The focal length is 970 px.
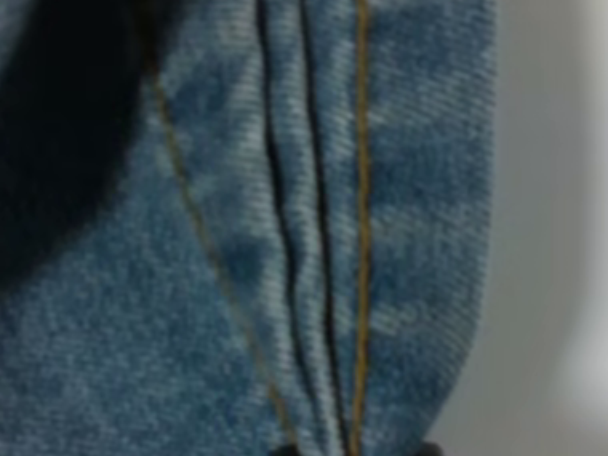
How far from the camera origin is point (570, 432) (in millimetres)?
175

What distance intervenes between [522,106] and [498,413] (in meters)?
0.054

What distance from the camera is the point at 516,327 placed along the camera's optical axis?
0.562ft

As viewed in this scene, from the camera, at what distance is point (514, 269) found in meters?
0.170

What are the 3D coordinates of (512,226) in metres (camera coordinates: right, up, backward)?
(0.036, 0.000, -0.169)

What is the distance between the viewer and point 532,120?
0.546 feet

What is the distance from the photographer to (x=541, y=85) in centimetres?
16.6

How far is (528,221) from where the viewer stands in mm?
169

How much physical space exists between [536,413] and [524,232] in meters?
0.033

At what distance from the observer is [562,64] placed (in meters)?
0.165

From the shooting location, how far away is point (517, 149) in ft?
0.548

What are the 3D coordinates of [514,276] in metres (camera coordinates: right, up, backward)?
(0.037, -0.008, -0.170)

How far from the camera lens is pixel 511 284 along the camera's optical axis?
0.170m

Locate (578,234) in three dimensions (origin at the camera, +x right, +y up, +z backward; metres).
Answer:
(0.048, -0.001, -0.170)
